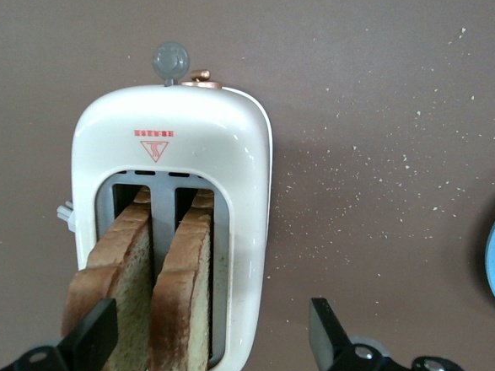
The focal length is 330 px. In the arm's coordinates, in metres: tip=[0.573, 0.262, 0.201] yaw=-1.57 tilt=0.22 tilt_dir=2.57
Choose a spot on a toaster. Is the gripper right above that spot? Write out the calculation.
Toaster: pixel (172, 220)
Where the gripper would land: (227, 259)
Gap right in the picture ≈ -0.036 m
Gap up in the picture ≈ 0.024 m
Picture right, in the arm's axes = (cos(yaw), sin(yaw)) = (cos(-1.57), sin(-1.57)) = (0.001, -1.000)
Picture up, in the arm's axes = (-sin(yaw), cos(yaw)) = (1.000, 0.001)
Move = gap right · picture right + gap up · picture up = -0.036 · (0.001, -1.000) + 0.024 · (1.000, 0.001) = (0.024, 0.036) m
Target = tip + move = (0.573, 0.262) + (0.024, 0.036) = (0.597, 0.298) m
Distance to move = √(0.024² + 0.036²) = 0.043 m
Lined up (within 0.02 m)? 0.043 ≥ 0.02, so no
